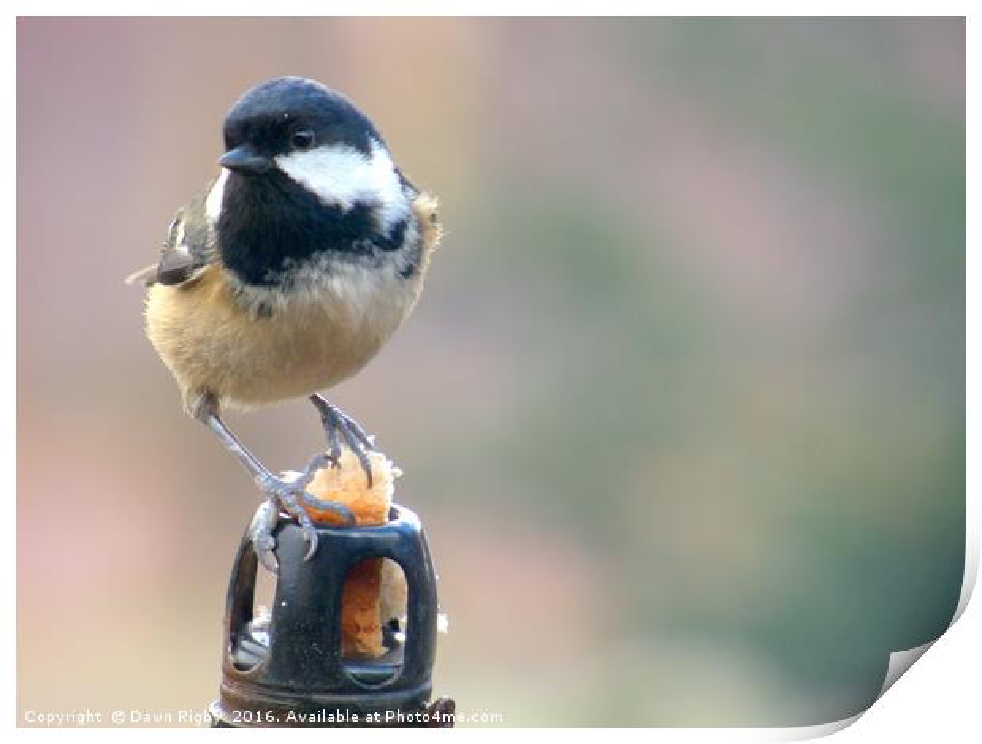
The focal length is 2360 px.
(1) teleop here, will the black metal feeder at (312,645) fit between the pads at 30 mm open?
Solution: no
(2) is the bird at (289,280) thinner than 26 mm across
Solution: no
